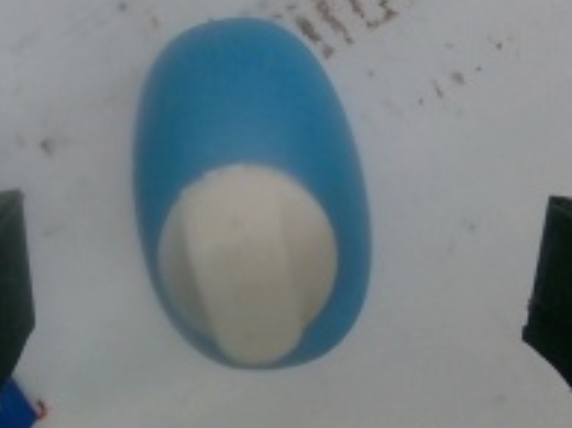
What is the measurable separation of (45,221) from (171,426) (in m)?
0.121

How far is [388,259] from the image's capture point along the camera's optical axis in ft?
1.016

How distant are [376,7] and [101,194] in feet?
0.511

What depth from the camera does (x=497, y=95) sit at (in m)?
0.298

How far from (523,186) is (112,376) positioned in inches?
8.56

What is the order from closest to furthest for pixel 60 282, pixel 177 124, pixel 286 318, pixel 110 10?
1. pixel 286 318
2. pixel 177 124
3. pixel 110 10
4. pixel 60 282

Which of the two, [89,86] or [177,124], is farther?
[89,86]

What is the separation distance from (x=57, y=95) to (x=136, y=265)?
0.091 m

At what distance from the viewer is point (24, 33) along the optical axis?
28.8 centimetres

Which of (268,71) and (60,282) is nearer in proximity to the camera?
(268,71)

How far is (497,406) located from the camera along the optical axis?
0.323 m

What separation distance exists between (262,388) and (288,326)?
0.220 m

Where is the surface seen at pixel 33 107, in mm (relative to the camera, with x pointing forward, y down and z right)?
(294, -52, -122)

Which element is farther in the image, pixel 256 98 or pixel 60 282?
pixel 60 282

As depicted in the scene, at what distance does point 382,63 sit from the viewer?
29.4 cm

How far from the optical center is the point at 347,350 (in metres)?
0.317

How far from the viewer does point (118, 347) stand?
314mm

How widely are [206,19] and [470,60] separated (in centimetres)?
12.1

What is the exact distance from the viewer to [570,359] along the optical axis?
96 millimetres

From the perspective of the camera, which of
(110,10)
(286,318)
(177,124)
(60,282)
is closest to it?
(286,318)

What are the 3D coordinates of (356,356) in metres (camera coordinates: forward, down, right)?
(0.317, 0.068, 0.033)

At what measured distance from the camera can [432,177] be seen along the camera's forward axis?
30.4cm

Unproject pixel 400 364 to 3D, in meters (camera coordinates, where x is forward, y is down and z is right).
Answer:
(0.319, 0.072, 0.054)
